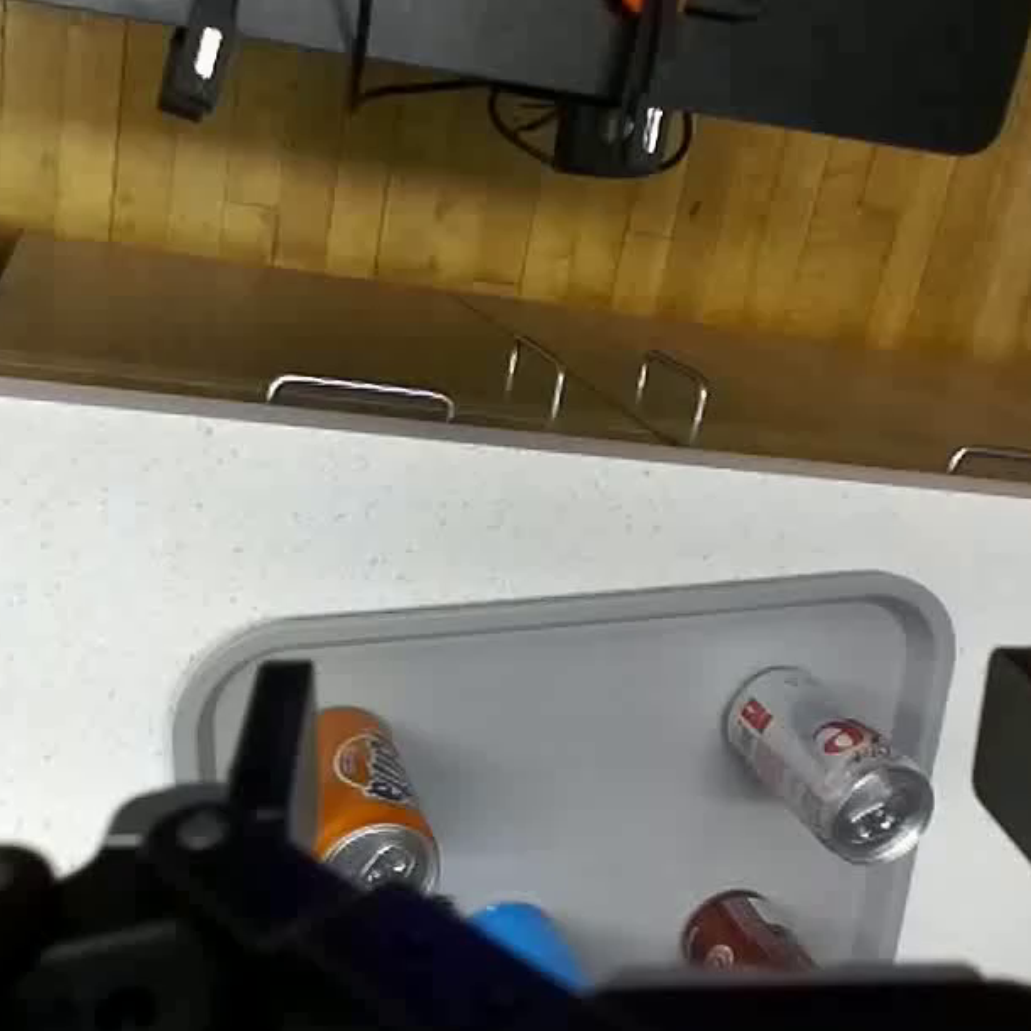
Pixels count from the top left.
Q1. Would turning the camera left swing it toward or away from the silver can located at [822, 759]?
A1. away from

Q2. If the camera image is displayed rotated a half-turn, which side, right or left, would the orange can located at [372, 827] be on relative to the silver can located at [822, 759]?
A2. right

